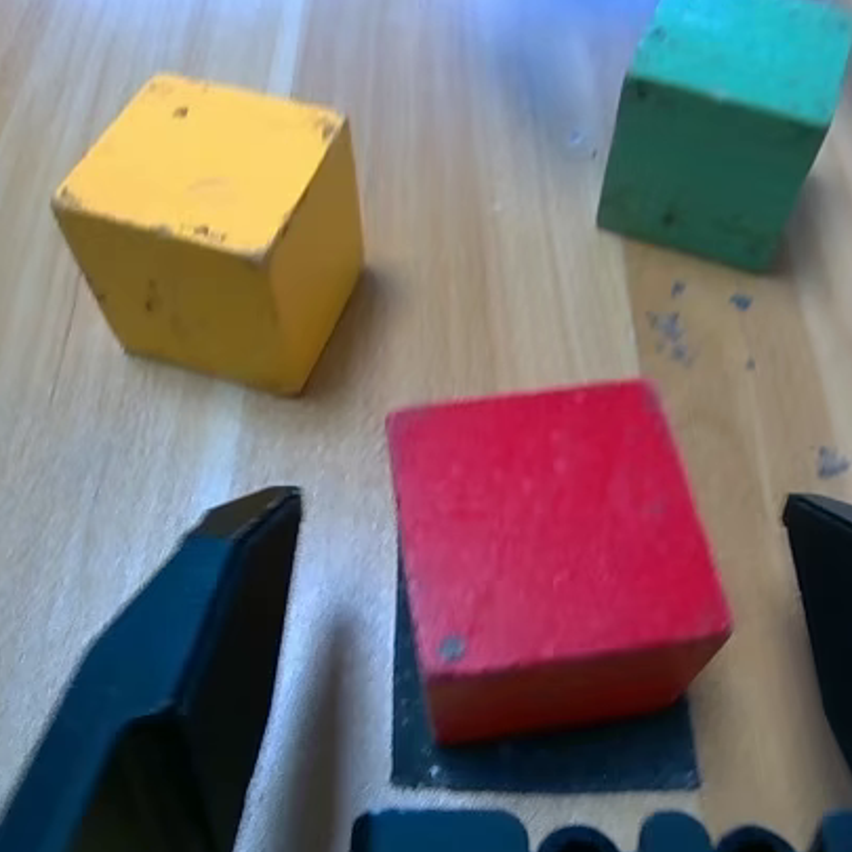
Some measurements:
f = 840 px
<question>So how far away from us is the red block in this picture? Tell me briefly.</question>
<answer>11.6 cm, roughly.</answer>
<question>What gripper opening do I need for the red block? Tell me briefly.</question>
<answer>4.2 cm or so.</answer>
